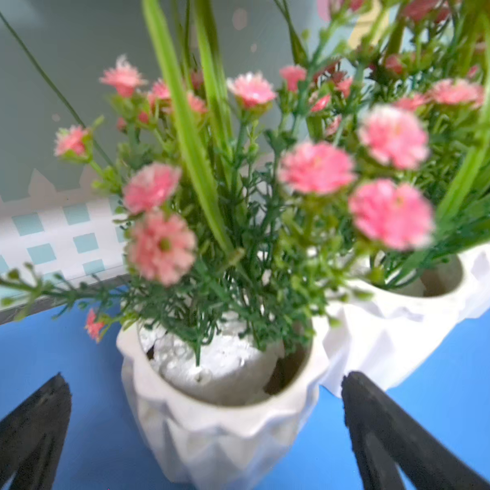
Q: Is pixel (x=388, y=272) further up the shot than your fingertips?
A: Yes.
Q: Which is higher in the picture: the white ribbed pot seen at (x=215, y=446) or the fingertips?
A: The fingertips.
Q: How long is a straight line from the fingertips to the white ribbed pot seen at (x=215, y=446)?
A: Roughly 0.6 in.
